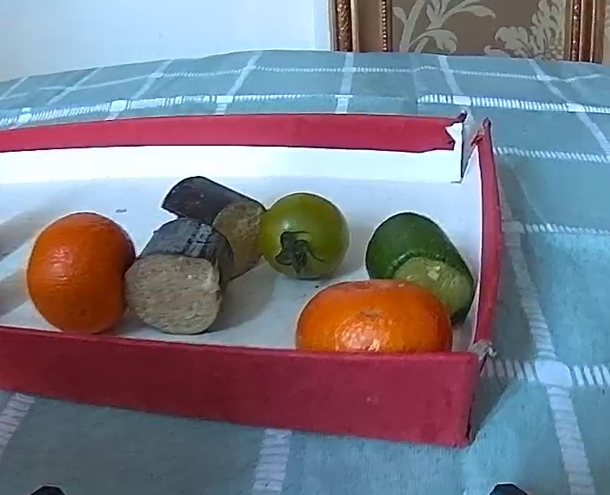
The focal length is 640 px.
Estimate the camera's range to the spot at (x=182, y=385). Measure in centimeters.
18.0 centimeters or so.
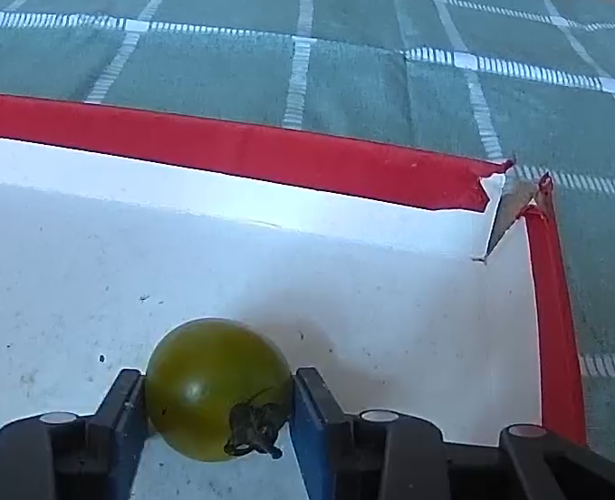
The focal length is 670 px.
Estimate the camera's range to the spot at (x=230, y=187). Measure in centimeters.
22.0 centimeters or so.
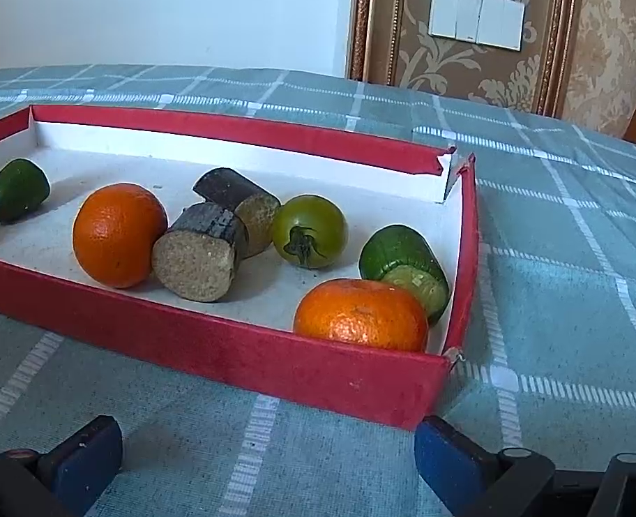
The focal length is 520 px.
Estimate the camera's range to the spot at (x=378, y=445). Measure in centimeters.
16.2 centimeters or so.
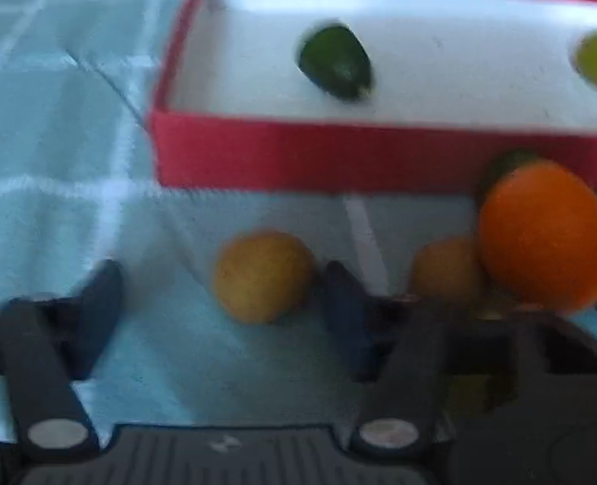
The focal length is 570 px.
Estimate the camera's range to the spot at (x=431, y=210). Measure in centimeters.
20.8 centimeters or so.
